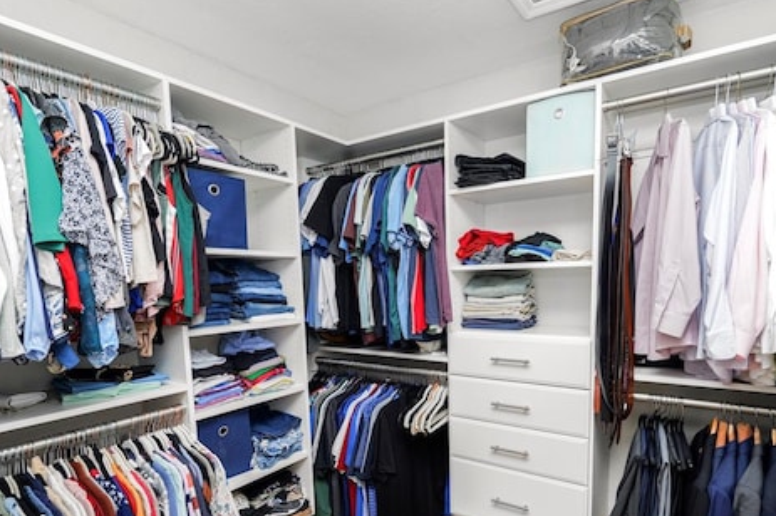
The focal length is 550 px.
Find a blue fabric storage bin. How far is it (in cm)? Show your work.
Pixel: (560, 134)
Edge pixels: (538, 176), (582, 91)
Span in the image = √((582 − 538)² + (176 − 91)²) = 96 px
Actual span ≈ 36.5 cm
Distance = focal length × actual span / span in the image = 550 × 36.5 / 96 = 209.1 cm
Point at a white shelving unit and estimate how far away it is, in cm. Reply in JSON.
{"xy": [527, 364], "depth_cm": 218.2}
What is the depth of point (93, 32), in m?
2.045
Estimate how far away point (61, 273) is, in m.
1.518
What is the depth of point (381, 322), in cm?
243.7
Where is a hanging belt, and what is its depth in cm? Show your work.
Pixel: (615, 297)
Edge pixels: (615, 143), (615, 438)
Span in the image = 438 − 143 = 295 px
Actual span ≈ 107.8 cm
Distance = focal length × actual span / span in the image = 550 × 107.8 / 295 = 201.0 cm
